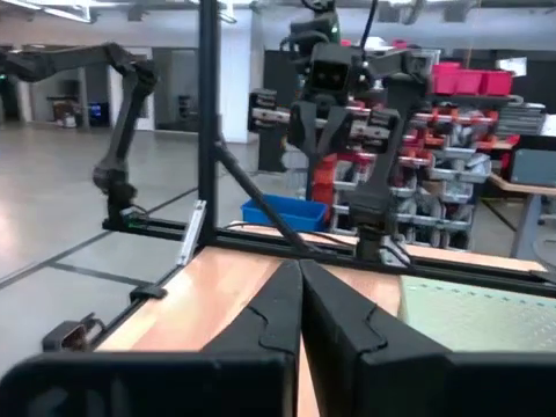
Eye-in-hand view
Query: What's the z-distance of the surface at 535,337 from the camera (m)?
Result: around 0.334 meters
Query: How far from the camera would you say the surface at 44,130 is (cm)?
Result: around 557.4 centimeters
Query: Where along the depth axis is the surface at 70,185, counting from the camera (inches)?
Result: around 161.0 inches
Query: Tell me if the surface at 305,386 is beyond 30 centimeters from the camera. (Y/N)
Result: Y
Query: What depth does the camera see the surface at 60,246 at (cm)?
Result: around 267.9 centimeters
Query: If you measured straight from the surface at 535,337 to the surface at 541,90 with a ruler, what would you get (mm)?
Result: around 4672 millimeters
